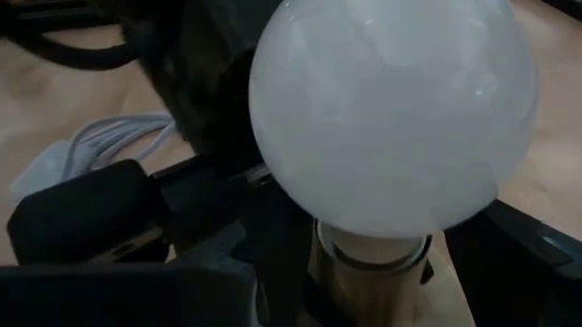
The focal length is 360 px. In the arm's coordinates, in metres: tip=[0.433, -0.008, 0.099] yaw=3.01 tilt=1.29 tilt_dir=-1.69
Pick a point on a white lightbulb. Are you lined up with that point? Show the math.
White lightbulb: pixel (394, 87)
Where the gripper would land if lowered straight down: (377, 192)
Gap right in the image ~ 0.002 m
Gap up in the image ~ -0.020 m, ignoring height (the point only appears above the landing spot because of the viewpoint)
Image right, in the arm's axes = (cos(yaw), sin(yaw)) = (cos(3.01), sin(3.01)) = (-0.991, 0.131)
Image up, in the arm's axes = (-sin(yaw), cos(yaw)) = (-0.131, -0.991)
Move = gap right * image right + gap up * image up = 0.002 * (-0.991, 0.131) + (-0.020) * (-0.131, -0.991) = (0.001, 0.020) m
Goal = tip + move = (0.433, -0.008) + (0.001, 0.020) = (0.434, 0.012) m
Distance to move = sqrt(0.001**2 + 0.020**2) = 0.02002 m
Lined up (within 0.02 m)? 0.02002 >= 0.02, so no
